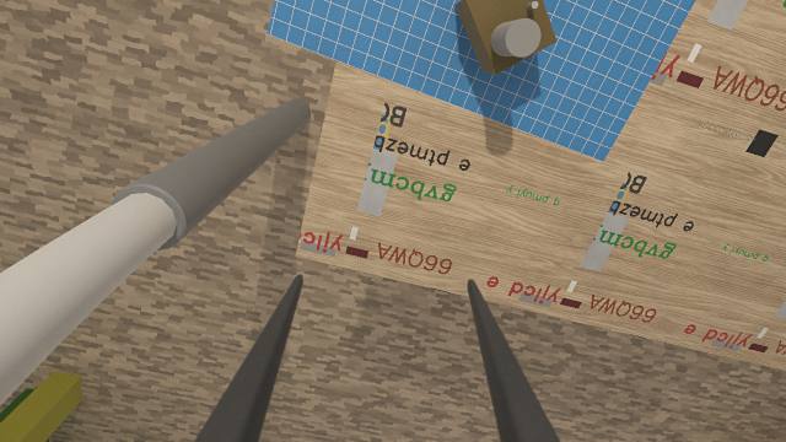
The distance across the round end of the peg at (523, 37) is 1.2 inches.
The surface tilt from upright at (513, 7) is 90 degrees.
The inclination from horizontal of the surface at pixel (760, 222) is 0 degrees.
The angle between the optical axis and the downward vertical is 23 degrees.
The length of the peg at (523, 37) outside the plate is 2.1 inches.
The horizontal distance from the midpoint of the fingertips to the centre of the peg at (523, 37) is 5.8 inches.
